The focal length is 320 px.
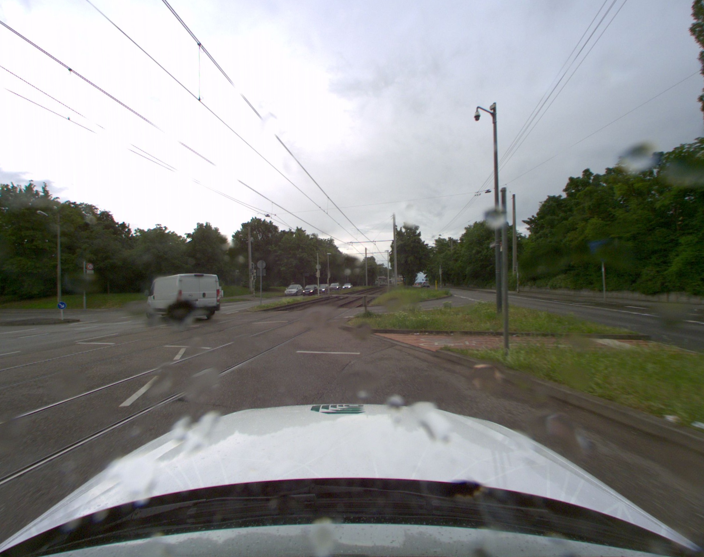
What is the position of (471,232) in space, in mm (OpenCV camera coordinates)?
(19696, -7580, 55310)

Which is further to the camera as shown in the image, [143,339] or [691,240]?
[691,240]

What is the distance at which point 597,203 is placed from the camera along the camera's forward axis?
24.6 metres

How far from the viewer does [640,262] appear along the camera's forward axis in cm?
2185

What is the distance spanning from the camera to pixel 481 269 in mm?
52227

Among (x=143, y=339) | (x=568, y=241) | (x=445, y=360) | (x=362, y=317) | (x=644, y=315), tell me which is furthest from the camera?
(x=568, y=241)

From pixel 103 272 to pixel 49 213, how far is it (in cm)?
1050

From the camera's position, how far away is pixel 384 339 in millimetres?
8530

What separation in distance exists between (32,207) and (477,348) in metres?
51.2

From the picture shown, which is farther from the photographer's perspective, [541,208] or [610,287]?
[541,208]

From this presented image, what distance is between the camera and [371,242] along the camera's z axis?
45.7 m

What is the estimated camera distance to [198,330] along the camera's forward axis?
11.7m

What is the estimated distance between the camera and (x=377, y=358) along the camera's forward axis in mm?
6546

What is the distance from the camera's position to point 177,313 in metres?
14.1

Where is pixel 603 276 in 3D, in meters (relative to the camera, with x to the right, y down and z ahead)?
(18.34, -0.13, 24.91)

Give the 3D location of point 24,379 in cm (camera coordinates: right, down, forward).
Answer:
(-588, 179, 539)

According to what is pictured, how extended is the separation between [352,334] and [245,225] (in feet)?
176

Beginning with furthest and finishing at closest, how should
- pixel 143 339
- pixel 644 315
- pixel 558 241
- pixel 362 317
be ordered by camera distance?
1. pixel 558 241
2. pixel 644 315
3. pixel 362 317
4. pixel 143 339

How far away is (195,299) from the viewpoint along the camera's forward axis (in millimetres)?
14200

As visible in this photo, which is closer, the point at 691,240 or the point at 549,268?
the point at 691,240

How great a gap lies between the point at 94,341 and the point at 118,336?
78 cm

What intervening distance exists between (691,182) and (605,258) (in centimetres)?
523

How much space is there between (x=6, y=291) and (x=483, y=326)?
2332 inches
